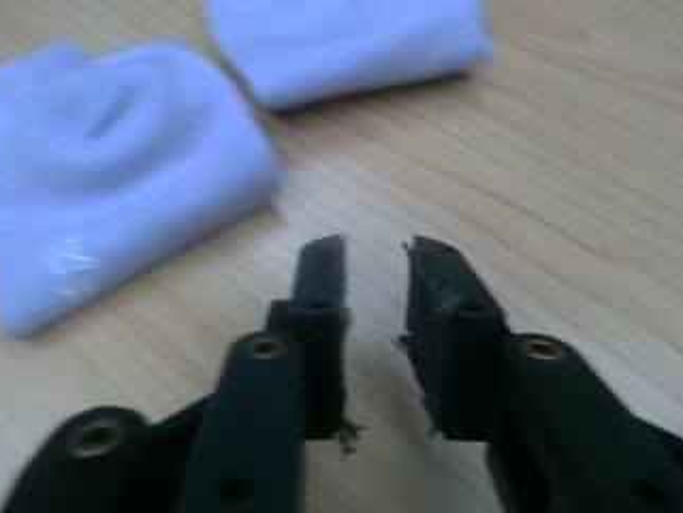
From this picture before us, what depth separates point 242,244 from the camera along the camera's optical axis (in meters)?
0.141

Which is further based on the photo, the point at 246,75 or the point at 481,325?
the point at 246,75

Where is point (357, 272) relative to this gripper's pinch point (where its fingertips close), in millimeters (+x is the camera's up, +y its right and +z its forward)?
(2, -1, 26)

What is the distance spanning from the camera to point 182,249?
5.45 inches

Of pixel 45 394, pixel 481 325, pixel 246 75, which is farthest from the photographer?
pixel 246 75

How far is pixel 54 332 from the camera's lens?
4.91 inches

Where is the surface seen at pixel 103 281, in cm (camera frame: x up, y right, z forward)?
(-0.7, -6.7, 12.8)

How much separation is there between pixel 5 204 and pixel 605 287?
0.600ft

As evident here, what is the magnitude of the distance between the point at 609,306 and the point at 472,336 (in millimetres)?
86

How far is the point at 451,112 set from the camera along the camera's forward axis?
17.1cm

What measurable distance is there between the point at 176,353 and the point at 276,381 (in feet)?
0.235

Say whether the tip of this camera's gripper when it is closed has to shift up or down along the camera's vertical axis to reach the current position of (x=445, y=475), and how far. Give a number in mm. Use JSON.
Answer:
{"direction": "down", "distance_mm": 47}

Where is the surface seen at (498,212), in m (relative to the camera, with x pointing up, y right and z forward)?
(0.014, 0.050, 0.151)

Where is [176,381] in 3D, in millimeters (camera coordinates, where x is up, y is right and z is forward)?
(-33, -43, 120)

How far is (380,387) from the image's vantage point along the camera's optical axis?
0.402 feet

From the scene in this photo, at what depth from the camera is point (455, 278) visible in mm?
82

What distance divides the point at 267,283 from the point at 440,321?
0.233 feet

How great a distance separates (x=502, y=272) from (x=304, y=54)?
9.3 centimetres

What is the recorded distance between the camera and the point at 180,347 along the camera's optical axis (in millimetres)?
125

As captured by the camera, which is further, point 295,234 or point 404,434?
point 295,234

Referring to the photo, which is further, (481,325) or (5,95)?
(5,95)

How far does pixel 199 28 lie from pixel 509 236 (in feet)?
0.477

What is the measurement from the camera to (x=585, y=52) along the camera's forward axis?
0.191m

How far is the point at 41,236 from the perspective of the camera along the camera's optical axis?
130mm

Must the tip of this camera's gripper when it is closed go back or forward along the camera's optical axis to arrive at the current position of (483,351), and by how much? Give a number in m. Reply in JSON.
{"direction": "back", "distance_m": 0.039}

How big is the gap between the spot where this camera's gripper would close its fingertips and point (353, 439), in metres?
0.039

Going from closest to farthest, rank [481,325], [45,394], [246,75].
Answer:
[481,325], [45,394], [246,75]
